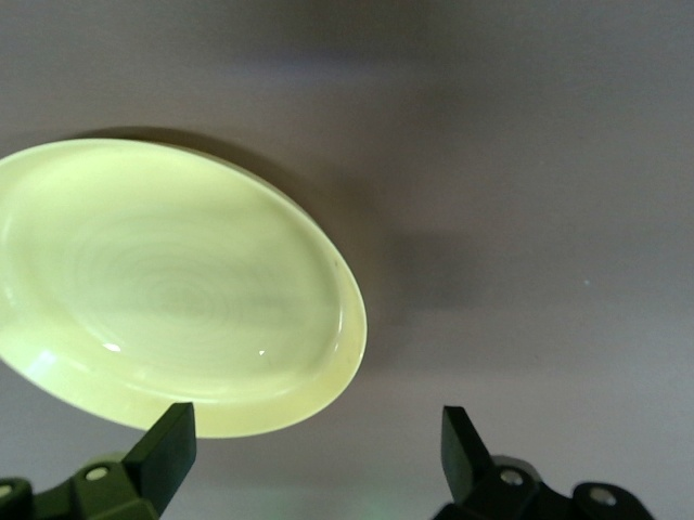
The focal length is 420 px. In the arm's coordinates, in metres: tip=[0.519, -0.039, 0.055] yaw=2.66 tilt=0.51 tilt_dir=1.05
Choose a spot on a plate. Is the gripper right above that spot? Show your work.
Plate: at (174, 287)
Going straight down, the gripper lands at: (328, 317)
Offset right in the picture ≈ -0.075 m
Offset up in the picture ≈ 0.016 m
Picture right, in the arm's axes = (cos(yaw), sin(yaw)) = (cos(2.66), sin(2.66)) = (-0.886, 0.463)
Picture up, in the arm's axes = (-sin(yaw), cos(yaw)) = (-0.463, -0.886)
Move = offset right * picture right + offset up * picture up = -0.075 * (-0.886, 0.463) + 0.016 * (-0.463, -0.886) = (0.059, -0.049) m
New position = tip + move = (0.519, -0.039) + (0.059, -0.049) = (0.578, -0.088) m
Distance to move = sqrt(0.059^2 + (-0.049)^2) = 0.077 m
Lined up (within 0.02 m)? 0.077 >= 0.02, so no
